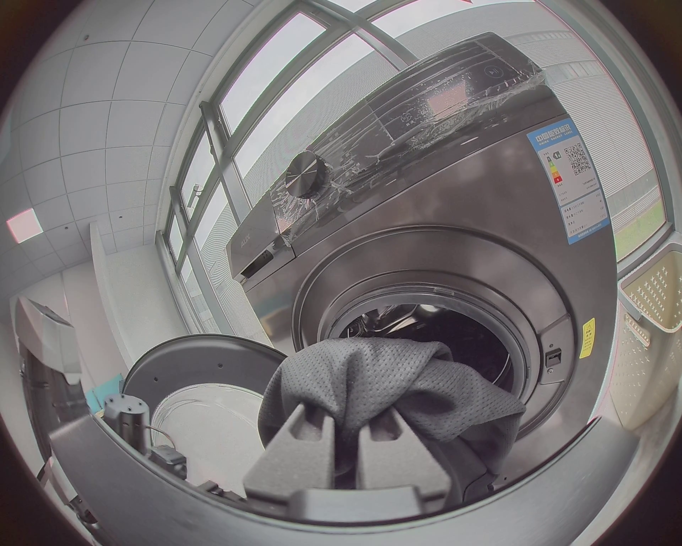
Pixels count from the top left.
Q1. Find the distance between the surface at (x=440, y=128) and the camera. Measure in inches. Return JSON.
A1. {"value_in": 5.0}

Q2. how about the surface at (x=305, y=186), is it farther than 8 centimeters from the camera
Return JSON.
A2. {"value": true}

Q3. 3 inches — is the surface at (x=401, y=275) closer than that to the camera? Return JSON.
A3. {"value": false}

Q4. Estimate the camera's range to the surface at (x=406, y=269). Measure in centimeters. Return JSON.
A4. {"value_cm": 20.4}

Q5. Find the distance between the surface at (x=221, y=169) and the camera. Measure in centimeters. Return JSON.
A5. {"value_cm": 129.1}

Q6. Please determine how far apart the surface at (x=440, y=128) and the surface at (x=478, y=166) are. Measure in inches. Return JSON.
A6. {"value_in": 1.9}

